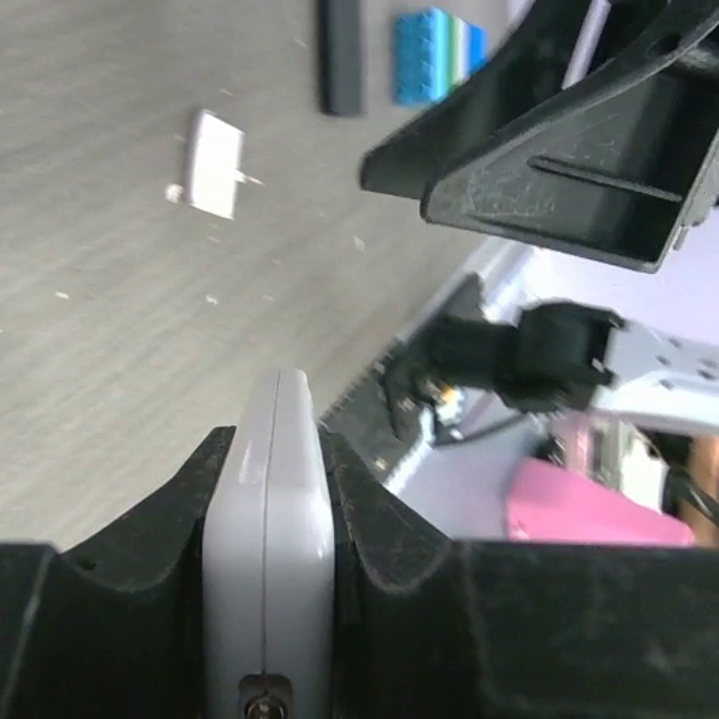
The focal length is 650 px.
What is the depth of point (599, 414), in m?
0.504
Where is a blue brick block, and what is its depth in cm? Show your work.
Position in the image: (423, 83)
Opposite edges: (396, 56), (448, 56)
Span in the image = 448 - 396 = 52 px
Actual span: about 3.9 cm
Distance = focal length * actual span / span in the image = 650 * 3.9 / 52 = 48.8 cm
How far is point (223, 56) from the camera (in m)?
0.346
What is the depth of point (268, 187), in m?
0.389
